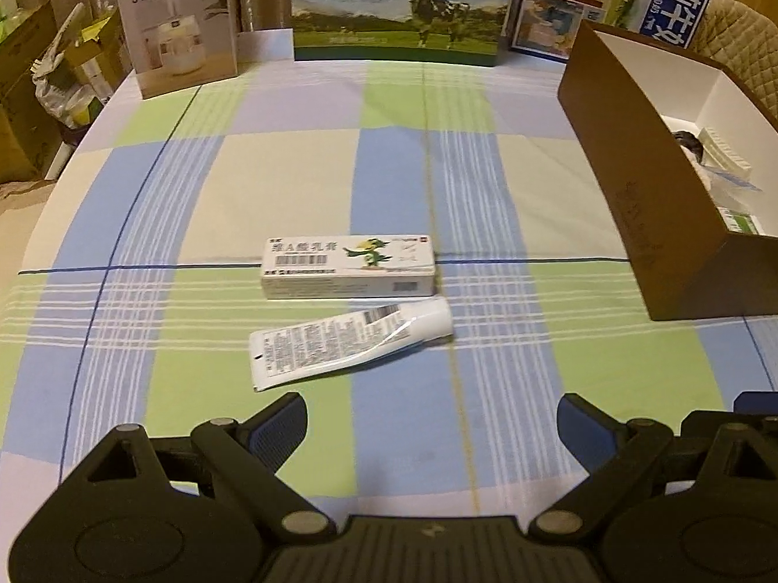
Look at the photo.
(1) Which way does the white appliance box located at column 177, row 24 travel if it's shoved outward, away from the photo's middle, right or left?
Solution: left
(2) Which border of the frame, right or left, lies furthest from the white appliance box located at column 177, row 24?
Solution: right
